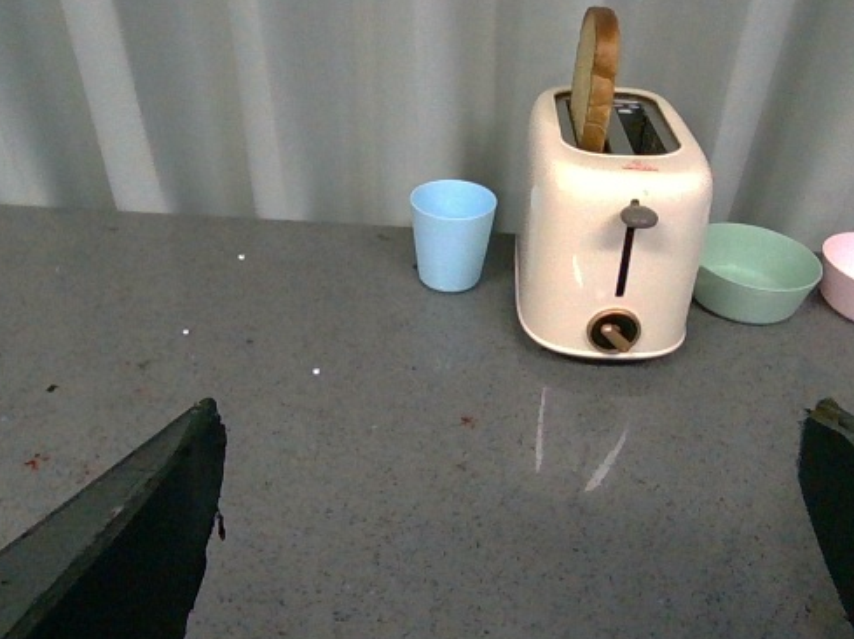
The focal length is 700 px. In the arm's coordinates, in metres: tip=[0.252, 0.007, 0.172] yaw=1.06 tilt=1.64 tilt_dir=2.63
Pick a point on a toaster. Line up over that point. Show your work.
Toaster: pixel (615, 217)
Going straight down, the gripper lands: below the image
Error right in the image ≈ 0.111 m
Error up in the image ≈ 0.367 m
Image right, in the arm's axes = (cos(yaw), sin(yaw)) = (cos(1.06), sin(1.06)) = (0.489, 0.872)
Image up, in the arm's axes = (-sin(yaw), cos(yaw)) = (-0.872, 0.489)
Move = error right * image right + error up * image up = 0.111 * (0.489, 0.872) + 0.367 * (-0.872, 0.489) = (-0.266, 0.276) m
Goal = tip + move = (0.252, 0.007) + (-0.266, 0.276) = (-0.014, 0.283) m
Distance to move = sqrt((-0.266)^2 + 0.276^2) = 0.383 m
Lined up before the move (within 0.02 m)? 0.383 >= 0.02, so no
